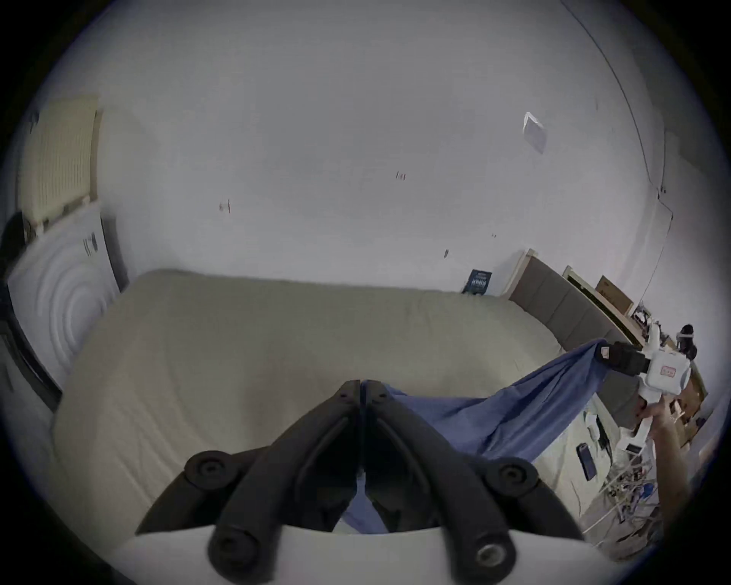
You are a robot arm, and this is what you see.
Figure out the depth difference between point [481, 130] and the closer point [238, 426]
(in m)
0.327
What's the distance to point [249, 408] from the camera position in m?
0.380
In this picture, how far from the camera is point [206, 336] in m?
0.495
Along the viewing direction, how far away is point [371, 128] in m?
0.615
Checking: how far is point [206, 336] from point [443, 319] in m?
0.842
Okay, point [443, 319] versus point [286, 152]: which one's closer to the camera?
point [286, 152]
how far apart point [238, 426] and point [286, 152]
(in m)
0.798
